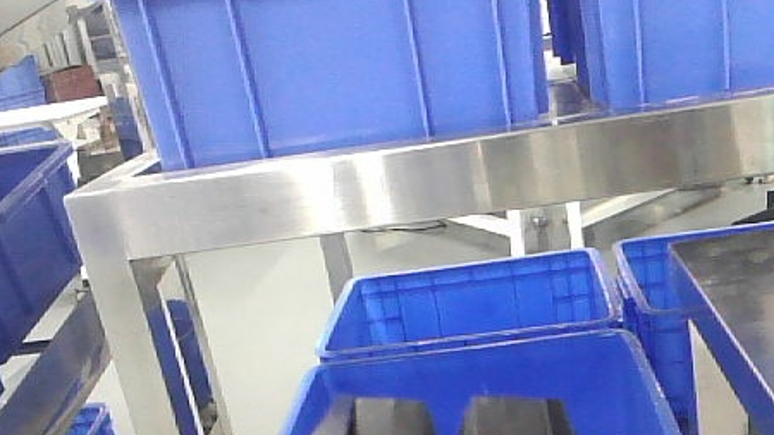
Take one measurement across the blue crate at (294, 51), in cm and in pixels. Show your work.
True span ≈ 31.6 cm
Edges: (138, 77), (539, 13)
Span in pixels = √((539 - 138)² + (77 - 13)²) = 406 px
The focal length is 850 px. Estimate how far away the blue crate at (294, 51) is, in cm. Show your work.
Depth = focal length · true span / span in pixels = 850 · 31.6 / 406 = 66.2 cm
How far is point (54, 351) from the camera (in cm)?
103.4
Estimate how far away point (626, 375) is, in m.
1.076
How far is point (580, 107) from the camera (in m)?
0.700
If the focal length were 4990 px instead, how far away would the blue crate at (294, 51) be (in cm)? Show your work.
Depth = focal length · true span / span in pixels = 4990 · 31.6 / 406 = 388.4 cm
